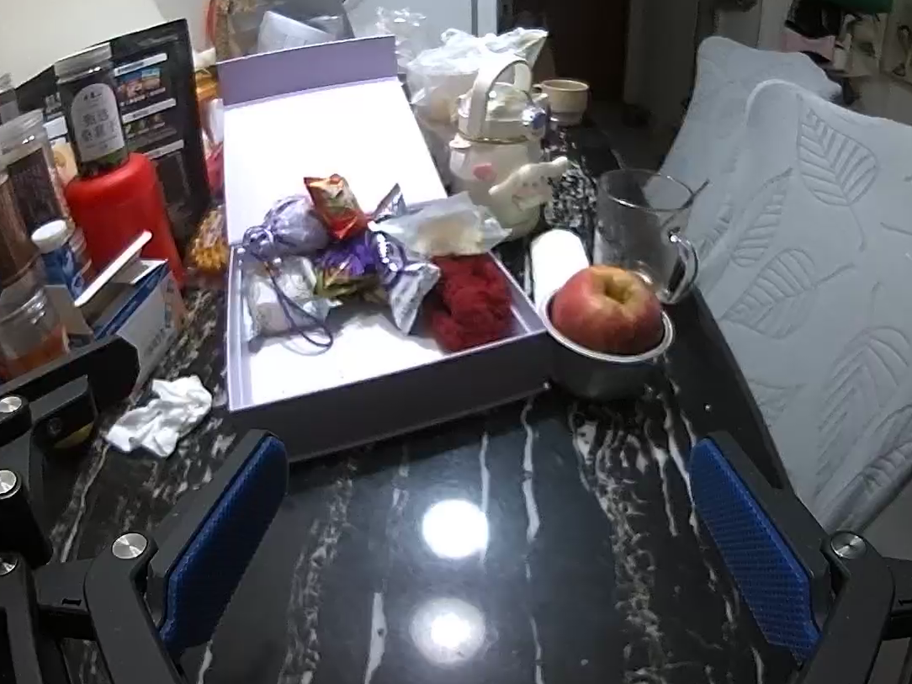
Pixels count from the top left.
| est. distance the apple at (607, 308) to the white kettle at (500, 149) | 0.23m. |
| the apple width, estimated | 0.08m. |
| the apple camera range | 0.33m. |
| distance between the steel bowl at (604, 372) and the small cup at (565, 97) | 0.68m. |
